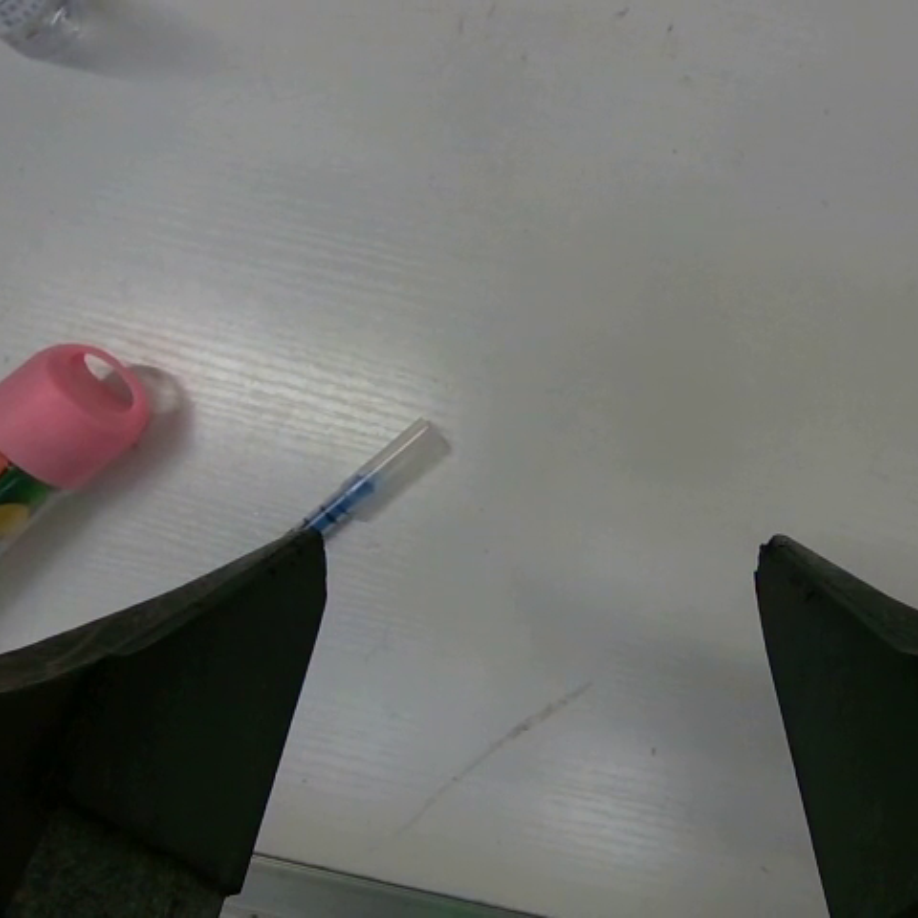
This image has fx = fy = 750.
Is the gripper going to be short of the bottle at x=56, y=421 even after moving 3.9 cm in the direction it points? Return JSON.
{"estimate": true}
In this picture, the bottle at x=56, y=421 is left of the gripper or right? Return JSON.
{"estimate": "left"}
